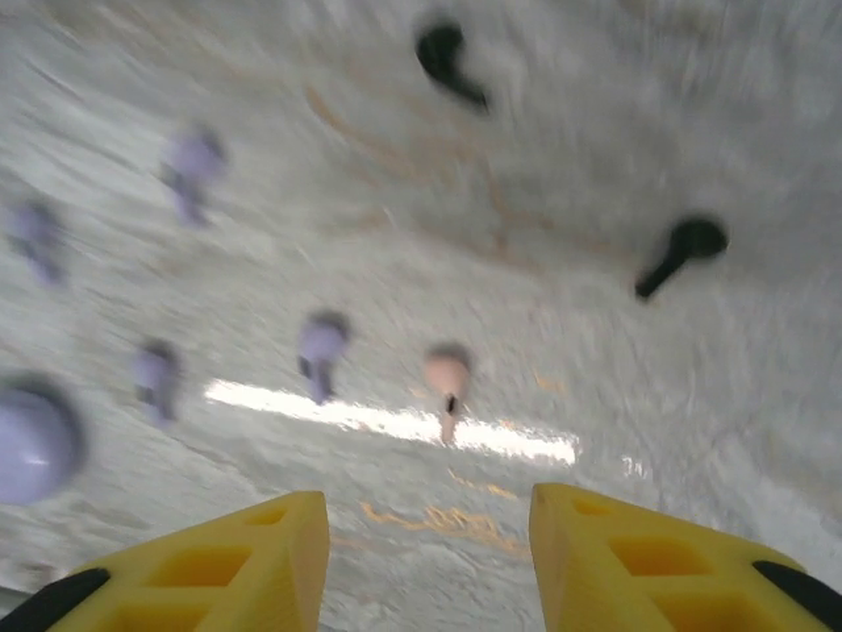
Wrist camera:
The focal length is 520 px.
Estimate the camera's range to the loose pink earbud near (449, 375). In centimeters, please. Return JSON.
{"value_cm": 18.9}
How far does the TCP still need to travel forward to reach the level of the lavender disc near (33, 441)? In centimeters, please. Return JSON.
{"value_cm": 10.3}
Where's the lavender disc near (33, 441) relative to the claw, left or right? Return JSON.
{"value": "left"}
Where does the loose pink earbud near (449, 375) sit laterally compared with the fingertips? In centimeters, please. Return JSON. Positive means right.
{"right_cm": 0.9}
